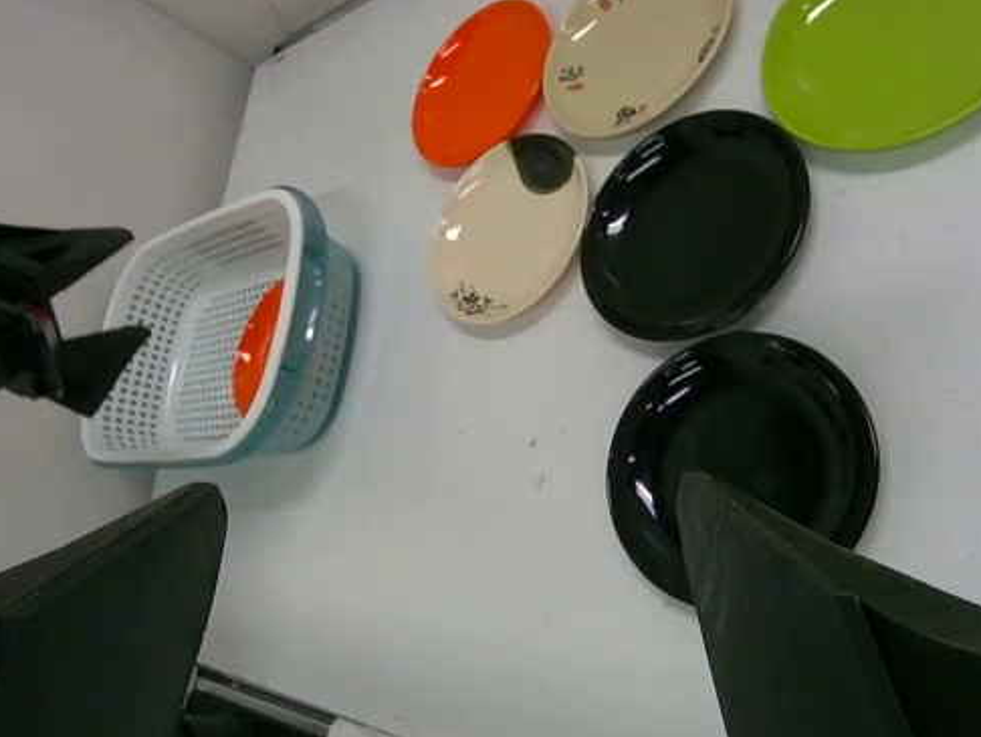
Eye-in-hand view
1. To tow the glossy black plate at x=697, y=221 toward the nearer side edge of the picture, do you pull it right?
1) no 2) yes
2
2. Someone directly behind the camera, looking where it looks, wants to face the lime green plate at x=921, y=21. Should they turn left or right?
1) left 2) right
2
